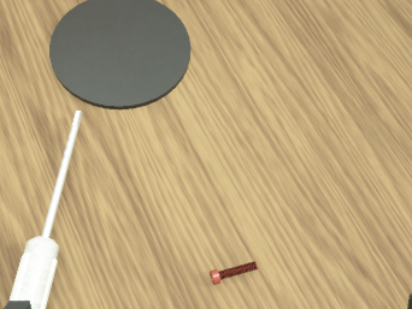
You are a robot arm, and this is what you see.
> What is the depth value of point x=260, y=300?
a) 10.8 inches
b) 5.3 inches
a
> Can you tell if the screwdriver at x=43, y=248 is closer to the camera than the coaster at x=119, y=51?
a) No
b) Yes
b
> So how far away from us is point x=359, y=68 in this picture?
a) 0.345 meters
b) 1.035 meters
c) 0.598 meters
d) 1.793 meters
a
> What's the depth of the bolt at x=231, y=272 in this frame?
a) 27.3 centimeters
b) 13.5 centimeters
a
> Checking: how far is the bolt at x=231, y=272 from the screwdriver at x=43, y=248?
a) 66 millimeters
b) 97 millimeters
b
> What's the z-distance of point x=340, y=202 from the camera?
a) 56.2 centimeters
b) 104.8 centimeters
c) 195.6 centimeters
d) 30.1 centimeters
d
